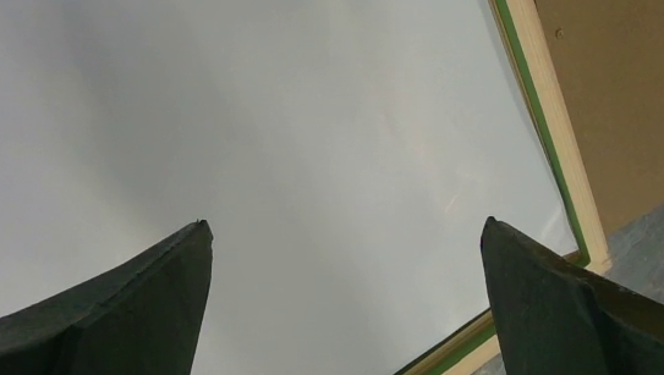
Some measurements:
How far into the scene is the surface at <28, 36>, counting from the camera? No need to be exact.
Around 8 inches.

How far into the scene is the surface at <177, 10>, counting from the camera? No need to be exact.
Around 9 inches.

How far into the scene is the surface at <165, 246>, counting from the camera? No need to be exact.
Around 5 inches.

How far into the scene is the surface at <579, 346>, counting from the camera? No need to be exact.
Around 3 inches.

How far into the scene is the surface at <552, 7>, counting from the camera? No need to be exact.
Around 11 inches.

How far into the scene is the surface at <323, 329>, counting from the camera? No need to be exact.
Around 12 inches.

